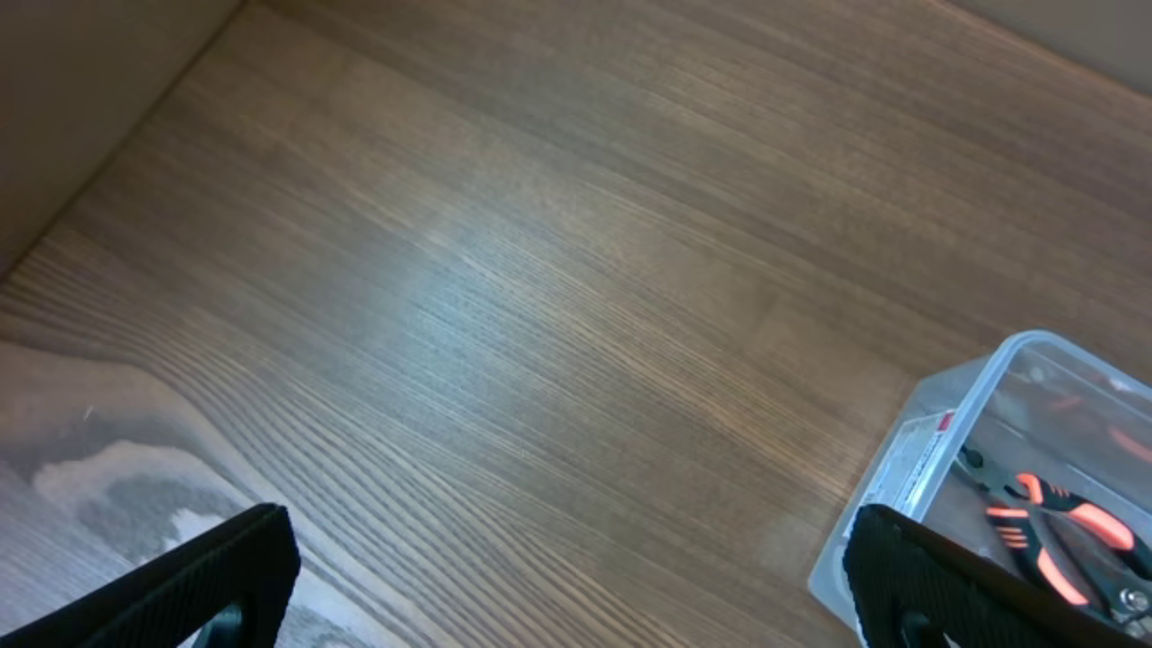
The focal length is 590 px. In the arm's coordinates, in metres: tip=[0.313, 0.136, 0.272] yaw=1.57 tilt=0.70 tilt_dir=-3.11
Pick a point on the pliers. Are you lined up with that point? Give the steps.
Pliers: at (1026, 497)
Going straight down, the gripper lands at: (584, 485)
Gap right in the picture ≈ 0.278 m
Gap up in the picture ≈ -0.006 m
Picture right, in the arm's axes = (cos(yaw), sin(yaw)) = (cos(1.57), sin(1.57)) = (0.001, 1.000)
Picture up, in the arm's axes = (-sin(yaw), cos(yaw)) = (-1.000, 0.001)
Move = gap right · picture right + gap up · picture up = 0.278 · (0.001, 1.000) + (-0.006) · (-1.000, 0.001) = (0.006, 0.278) m
Target = tip + move = (0.313, 0.136) + (0.006, 0.278) = (0.319, 0.414) m
Distance to move = √(0.006² + 0.278²) = 0.278 m
Lined up (within 0.02 m)? 0.278 ≥ 0.02, so no
